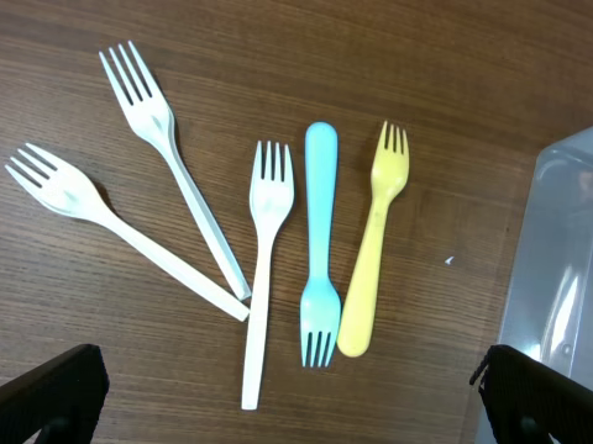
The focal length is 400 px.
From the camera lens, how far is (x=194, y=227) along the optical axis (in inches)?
9.88

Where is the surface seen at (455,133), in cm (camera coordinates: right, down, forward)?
(11.7, -6.5, 29.4)

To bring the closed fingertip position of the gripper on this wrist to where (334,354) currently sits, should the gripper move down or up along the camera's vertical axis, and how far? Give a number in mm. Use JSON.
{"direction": "down", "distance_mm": 50}

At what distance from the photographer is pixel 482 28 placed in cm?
31.2

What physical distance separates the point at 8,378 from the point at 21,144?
13.5 cm

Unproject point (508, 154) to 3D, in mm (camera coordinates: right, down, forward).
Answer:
(159, -50, 299)

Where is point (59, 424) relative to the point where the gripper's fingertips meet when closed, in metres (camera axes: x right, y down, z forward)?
(-0.047, 0.007, -0.015)

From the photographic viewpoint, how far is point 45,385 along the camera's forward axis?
7.4 cm

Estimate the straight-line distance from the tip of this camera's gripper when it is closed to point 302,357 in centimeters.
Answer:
16.4

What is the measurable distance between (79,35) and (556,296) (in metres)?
0.37

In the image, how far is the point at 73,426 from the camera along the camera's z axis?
0.273ft

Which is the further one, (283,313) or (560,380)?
(283,313)

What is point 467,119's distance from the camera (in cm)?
29.7

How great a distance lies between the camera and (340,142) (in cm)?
27.7

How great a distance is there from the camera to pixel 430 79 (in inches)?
11.68

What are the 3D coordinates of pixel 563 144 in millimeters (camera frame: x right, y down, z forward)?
(201, -58, 298)

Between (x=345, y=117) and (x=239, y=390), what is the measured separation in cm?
19.2

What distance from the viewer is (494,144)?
0.30 meters

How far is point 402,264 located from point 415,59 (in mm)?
153

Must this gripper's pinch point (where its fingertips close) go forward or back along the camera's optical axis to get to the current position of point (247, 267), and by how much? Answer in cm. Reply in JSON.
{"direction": "forward", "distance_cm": 15.8}

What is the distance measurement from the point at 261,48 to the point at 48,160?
0.15 meters

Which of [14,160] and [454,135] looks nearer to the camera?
[14,160]

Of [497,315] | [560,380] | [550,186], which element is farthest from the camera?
[550,186]

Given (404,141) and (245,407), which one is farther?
(404,141)

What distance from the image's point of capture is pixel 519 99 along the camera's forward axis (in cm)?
30.8

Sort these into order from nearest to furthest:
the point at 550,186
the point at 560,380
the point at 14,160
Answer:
the point at 560,380 < the point at 14,160 < the point at 550,186

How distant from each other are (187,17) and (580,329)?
309 mm
